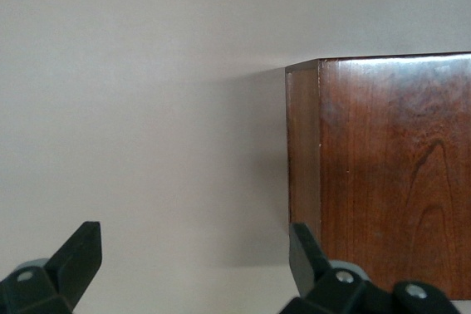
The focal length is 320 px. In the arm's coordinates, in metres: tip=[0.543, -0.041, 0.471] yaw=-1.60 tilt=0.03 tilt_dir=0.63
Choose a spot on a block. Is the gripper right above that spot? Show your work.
Block: at (383, 127)
Spot straight below the gripper: (214, 133)
Offset right in the image ≈ 0.227 m
Offset up in the image ≈ 0.029 m
Image right, in the arm's axes = (cos(yaw), sin(yaw)) = (cos(-1.60), sin(-1.60)) = (-0.029, -1.000)
Image up, in the arm's axes = (-sin(yaw), cos(yaw)) = (1.000, -0.029)
Move = offset right × image right + offset up × image up = 0.227 × (-0.029, -1.000) + 0.029 × (1.000, -0.029) = (0.022, -0.228) m
New position = tip + move = (0.543, -0.041) + (0.022, -0.228) = (0.565, -0.269) m
Distance to move = √(0.022² + (-0.228)²) = 0.229 m
Lined up (within 0.02 m)? 0.229 ≥ 0.02, so no
